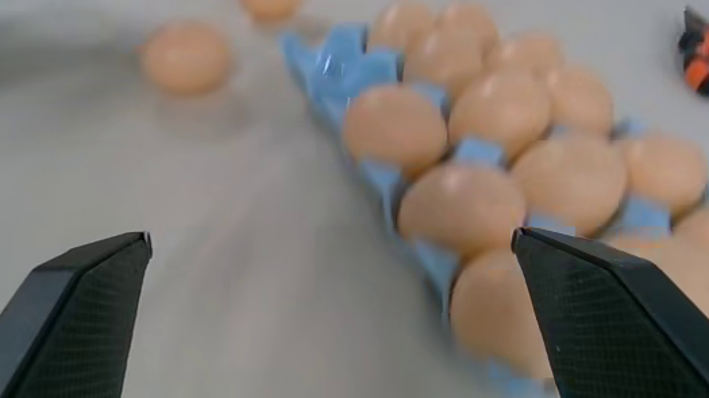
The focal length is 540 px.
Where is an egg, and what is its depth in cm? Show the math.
Position in the image: (573, 177)
Opposite edges: (524, 155), (620, 200)
Size in the image = √((620 − 524)² + (200 − 155)²) = 106 px
Physical size ≈ 3.9 cm
Distance = focal length × physical size / size in the image = 540 × 3.9 / 106 = 19.9 cm
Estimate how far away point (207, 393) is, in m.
0.172
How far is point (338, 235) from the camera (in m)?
0.232
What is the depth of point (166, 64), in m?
0.284
